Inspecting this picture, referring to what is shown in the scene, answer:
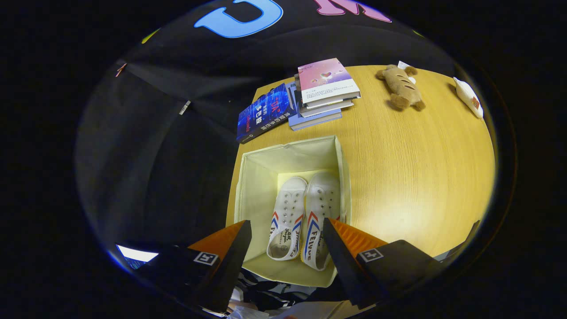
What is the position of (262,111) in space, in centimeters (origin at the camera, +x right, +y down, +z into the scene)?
(-9.1, -22.3, 49.3)

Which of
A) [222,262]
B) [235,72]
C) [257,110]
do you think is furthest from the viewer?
[235,72]

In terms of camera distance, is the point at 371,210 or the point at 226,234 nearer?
the point at 226,234

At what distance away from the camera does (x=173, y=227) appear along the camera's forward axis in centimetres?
55.4

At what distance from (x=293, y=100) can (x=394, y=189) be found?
425 millimetres

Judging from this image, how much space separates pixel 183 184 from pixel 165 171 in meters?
0.134

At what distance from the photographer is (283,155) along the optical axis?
0.284 metres

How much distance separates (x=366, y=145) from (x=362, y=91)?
23.5 centimetres

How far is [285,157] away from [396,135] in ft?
0.994

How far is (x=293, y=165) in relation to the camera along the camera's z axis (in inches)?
13.49

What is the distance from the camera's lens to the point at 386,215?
264 mm

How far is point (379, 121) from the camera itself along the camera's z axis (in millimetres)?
334

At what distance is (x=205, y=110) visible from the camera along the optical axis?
30.07 inches

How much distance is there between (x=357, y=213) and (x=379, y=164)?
5.89 inches

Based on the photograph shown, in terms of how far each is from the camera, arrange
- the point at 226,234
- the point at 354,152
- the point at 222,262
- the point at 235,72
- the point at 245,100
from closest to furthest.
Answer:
the point at 222,262
the point at 226,234
the point at 354,152
the point at 235,72
the point at 245,100

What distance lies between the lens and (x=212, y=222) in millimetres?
748

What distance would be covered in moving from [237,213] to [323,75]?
19.21 inches

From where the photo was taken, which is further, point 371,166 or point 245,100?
point 245,100

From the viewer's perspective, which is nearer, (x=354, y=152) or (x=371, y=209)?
(x=371, y=209)

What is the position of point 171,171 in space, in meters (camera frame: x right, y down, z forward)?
(-0.634, 0.038, 0.610)

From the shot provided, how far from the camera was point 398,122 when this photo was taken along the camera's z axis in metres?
0.304

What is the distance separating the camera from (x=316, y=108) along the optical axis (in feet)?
1.231

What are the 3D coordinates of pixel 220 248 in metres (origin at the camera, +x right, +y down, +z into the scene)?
(-0.050, 0.071, 0.083)
